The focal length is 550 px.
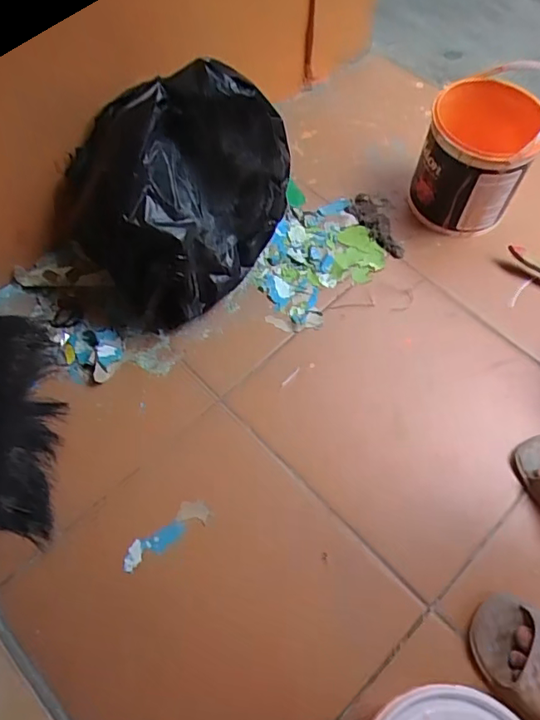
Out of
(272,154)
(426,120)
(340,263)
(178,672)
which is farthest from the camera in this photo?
(426,120)

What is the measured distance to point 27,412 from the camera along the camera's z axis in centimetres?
82.3

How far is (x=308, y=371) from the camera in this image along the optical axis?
33.79 inches

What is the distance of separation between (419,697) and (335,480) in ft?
1.098

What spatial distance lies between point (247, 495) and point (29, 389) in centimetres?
37.1

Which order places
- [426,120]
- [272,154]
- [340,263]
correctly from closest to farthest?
[272,154]
[340,263]
[426,120]

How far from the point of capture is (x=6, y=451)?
78.3 centimetres

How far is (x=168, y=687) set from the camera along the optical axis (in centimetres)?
71.0

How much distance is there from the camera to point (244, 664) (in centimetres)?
73.3

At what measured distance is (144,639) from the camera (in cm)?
71.6

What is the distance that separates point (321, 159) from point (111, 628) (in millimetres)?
926

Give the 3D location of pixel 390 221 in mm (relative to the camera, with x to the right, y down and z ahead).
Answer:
(218, -251, 1004)

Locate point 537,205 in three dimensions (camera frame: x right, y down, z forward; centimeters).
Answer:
(50.7, -29.1, 104.5)

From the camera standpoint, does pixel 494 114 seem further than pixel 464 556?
Yes

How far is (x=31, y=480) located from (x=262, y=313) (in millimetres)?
427

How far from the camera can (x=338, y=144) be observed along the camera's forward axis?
1141 millimetres

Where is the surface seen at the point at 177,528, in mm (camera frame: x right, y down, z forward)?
(-125, 227, 746)

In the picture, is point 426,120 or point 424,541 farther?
point 426,120

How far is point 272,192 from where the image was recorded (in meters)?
0.837

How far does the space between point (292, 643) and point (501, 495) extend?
0.353 m

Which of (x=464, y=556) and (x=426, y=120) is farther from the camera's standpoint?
(x=426, y=120)

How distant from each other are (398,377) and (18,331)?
0.587m

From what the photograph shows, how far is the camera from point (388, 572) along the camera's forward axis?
2.431 feet
